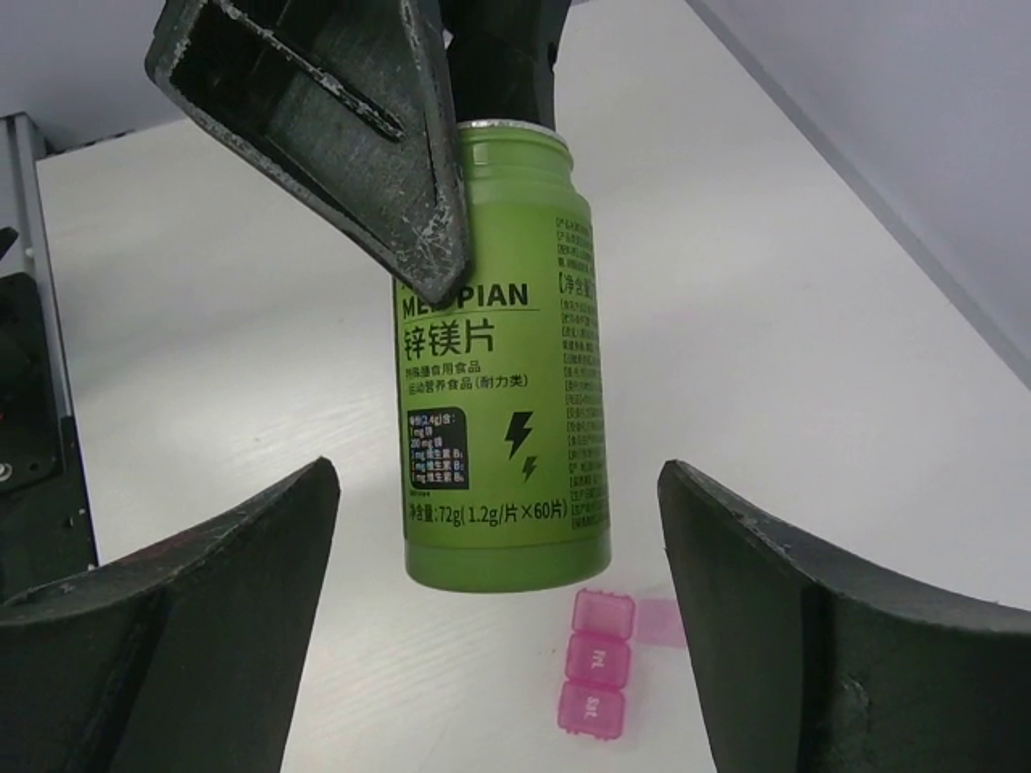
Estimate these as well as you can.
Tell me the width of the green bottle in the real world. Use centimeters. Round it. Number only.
5
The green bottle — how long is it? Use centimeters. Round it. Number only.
10
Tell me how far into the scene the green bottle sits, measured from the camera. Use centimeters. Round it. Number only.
13
